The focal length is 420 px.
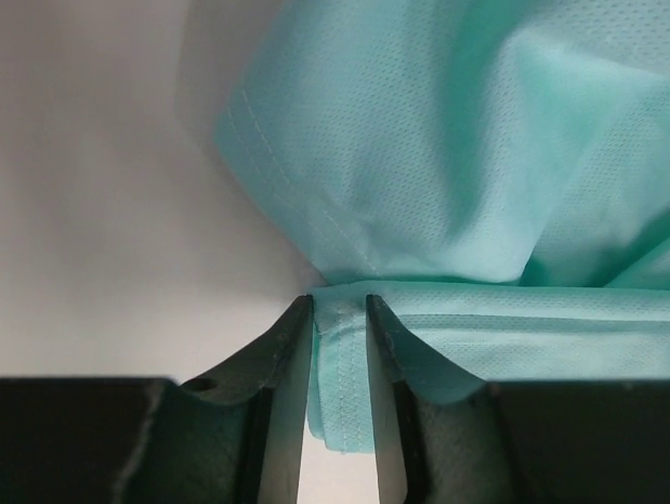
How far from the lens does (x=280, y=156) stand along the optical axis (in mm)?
115

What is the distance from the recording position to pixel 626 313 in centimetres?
14.6

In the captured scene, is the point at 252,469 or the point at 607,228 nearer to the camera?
the point at 252,469

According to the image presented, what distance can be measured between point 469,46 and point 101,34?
0.296 feet

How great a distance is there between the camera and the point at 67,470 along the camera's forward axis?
0.031m

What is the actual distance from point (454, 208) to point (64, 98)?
10.7 centimetres

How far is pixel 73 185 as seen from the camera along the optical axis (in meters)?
0.125

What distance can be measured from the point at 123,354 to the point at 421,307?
0.374 ft

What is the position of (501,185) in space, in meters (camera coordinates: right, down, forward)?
(0.045, -0.018, 0.114)

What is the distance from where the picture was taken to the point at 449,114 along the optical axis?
0.357ft

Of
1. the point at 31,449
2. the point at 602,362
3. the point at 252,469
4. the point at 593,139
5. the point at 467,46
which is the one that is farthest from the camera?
the point at 602,362

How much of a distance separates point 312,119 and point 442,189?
40mm

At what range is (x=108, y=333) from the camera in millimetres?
156

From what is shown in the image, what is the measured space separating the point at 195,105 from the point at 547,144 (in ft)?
0.327

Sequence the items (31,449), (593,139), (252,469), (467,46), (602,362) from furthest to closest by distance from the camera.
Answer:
1. (602,362)
2. (593,139)
3. (467,46)
4. (252,469)
5. (31,449)

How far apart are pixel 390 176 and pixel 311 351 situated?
6.5 centimetres

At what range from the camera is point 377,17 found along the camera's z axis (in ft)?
0.322

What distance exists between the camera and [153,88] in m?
0.113

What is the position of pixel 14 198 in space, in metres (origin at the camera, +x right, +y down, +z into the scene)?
(-0.094, -0.016, 0.125)

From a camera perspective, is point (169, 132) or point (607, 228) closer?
point (169, 132)

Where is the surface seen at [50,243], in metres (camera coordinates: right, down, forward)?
(-0.090, -0.003, 0.134)

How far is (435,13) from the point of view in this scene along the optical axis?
0.100 m

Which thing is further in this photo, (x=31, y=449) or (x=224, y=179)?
(x=224, y=179)
